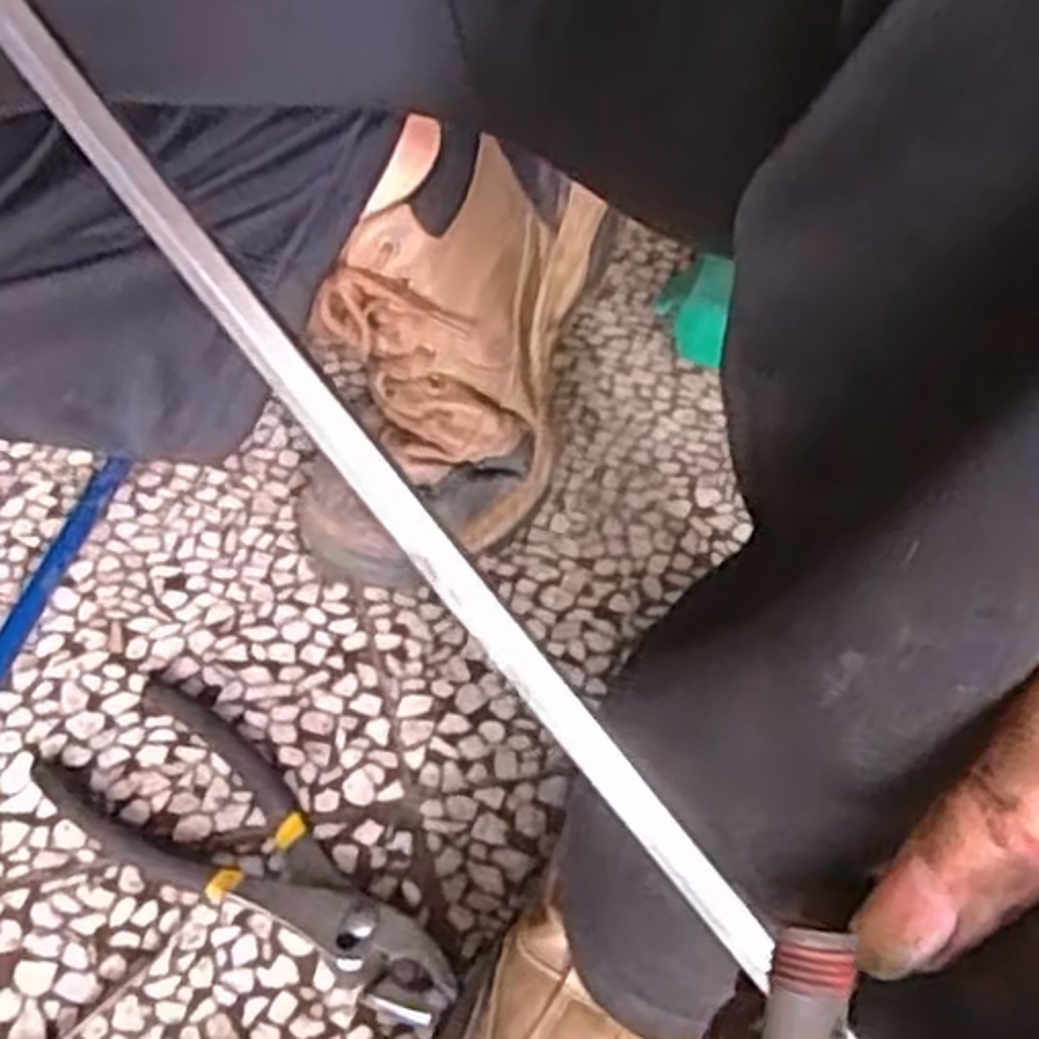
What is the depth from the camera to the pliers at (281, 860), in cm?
46.6
